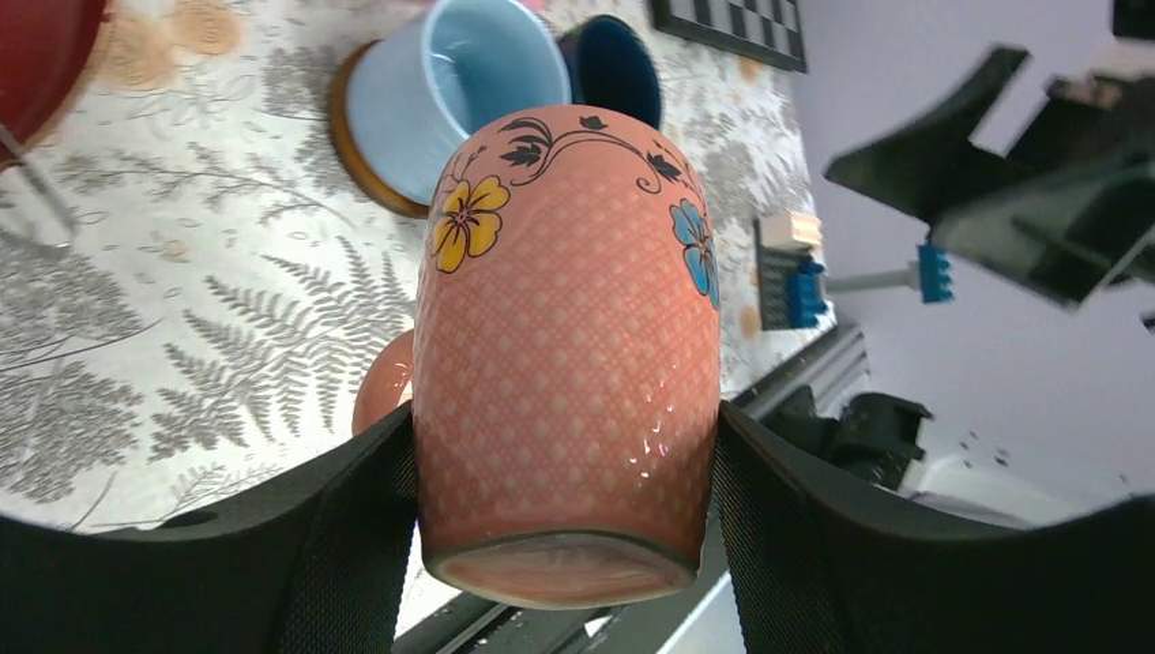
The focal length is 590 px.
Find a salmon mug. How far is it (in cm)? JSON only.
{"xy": [567, 327], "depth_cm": 10.9}
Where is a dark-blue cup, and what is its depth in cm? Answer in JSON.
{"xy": [614, 85], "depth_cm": 41.8}
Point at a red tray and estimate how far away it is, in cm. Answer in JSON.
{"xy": [53, 33], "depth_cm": 24.9}
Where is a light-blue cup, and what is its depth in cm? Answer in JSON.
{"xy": [467, 67], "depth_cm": 36.5}
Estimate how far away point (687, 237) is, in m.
0.134
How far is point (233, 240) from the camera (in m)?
0.295
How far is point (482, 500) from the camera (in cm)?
10.2
